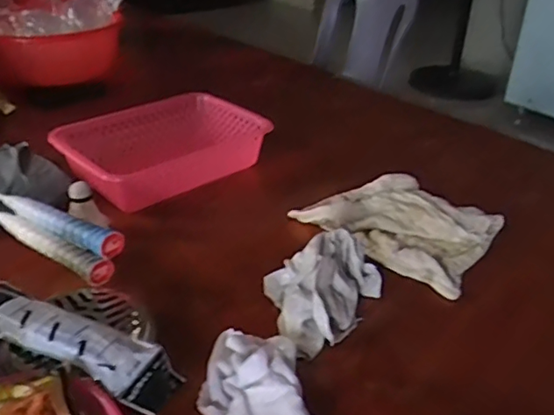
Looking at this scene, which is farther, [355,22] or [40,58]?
[355,22]

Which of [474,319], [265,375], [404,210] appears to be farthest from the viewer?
[404,210]

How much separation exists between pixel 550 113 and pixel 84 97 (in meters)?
1.70

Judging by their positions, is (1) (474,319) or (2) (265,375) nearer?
(2) (265,375)

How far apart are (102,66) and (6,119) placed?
270mm

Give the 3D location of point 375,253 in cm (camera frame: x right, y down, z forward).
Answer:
(12.7, 5.9, 74.7)

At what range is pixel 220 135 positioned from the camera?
98.4 cm

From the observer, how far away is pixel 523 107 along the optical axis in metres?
2.23

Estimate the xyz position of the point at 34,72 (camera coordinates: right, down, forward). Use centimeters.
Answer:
(-49.5, -27.7, 118.4)

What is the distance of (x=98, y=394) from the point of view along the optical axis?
1.623 feet

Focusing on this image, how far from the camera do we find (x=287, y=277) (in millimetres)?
689

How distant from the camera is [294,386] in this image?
1.713 feet

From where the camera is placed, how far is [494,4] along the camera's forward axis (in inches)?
89.93

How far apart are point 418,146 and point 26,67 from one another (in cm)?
79.1

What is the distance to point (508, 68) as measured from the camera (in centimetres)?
208.6

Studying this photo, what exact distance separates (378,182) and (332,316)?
1.051 ft

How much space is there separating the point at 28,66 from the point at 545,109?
1.78m

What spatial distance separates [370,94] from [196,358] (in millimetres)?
678

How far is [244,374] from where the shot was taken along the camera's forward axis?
53.4 cm

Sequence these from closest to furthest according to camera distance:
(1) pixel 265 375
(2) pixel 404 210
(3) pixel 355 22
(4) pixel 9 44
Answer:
(1) pixel 265 375, (2) pixel 404 210, (4) pixel 9 44, (3) pixel 355 22

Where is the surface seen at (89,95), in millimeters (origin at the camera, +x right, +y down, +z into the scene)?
(-394, -235, 1221)

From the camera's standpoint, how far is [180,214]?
2.725 ft

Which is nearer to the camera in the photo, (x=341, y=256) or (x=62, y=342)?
(x=62, y=342)
